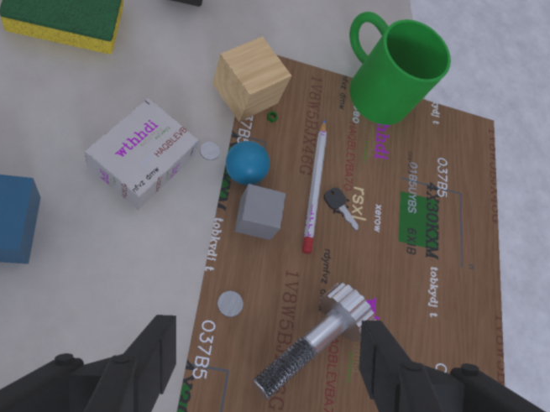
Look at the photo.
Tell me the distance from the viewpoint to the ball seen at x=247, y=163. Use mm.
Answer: Approximately 437 mm.
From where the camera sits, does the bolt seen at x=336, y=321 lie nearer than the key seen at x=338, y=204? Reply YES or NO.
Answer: YES
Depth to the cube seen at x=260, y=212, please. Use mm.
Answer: 428 mm from the camera.
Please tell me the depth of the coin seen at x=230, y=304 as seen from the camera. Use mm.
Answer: About 425 mm.
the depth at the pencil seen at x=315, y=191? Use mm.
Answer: 478 mm or so.
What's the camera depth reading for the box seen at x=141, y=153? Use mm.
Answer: Approximately 422 mm.
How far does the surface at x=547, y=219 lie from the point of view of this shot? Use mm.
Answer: Looks like 1507 mm.
